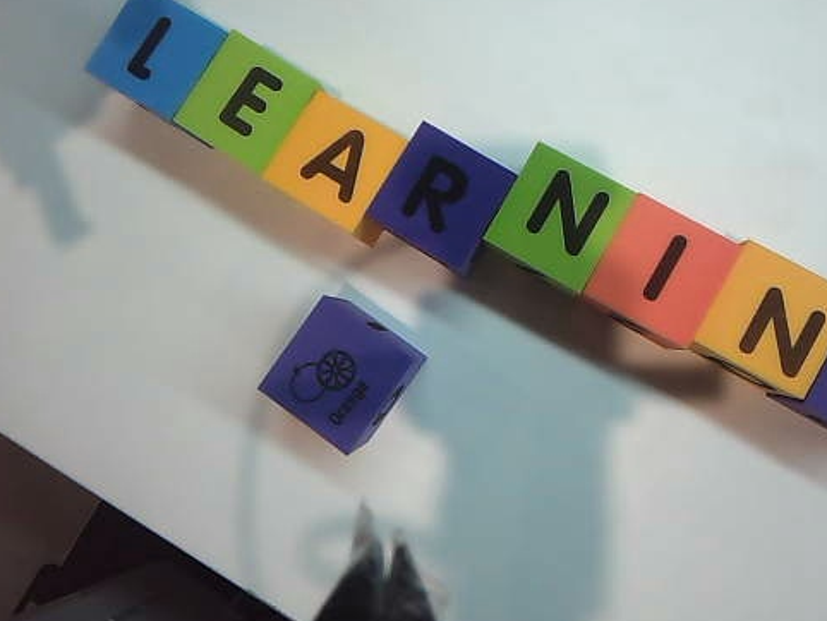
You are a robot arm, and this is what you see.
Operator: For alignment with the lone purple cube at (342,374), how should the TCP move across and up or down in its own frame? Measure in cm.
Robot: 4.7 to the left / 14.5 down
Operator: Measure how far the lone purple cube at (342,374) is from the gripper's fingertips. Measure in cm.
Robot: 25.7
